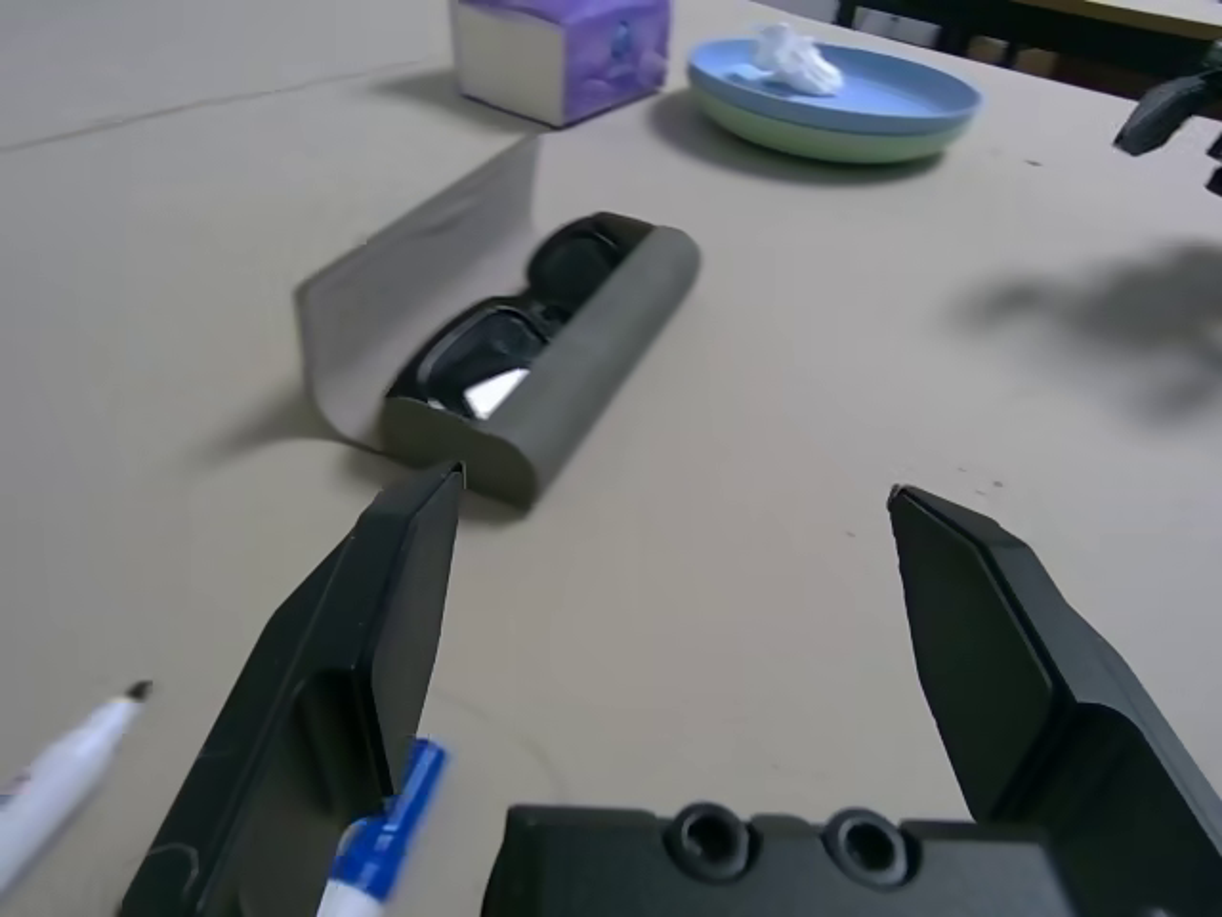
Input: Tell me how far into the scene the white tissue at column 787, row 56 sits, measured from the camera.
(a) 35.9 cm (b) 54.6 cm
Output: b
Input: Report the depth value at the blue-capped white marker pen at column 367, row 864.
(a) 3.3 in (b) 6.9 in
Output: b
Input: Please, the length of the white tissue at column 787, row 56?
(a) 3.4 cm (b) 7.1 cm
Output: b
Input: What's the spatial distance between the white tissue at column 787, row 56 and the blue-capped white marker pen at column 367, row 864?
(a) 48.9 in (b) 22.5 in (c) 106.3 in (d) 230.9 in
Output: b
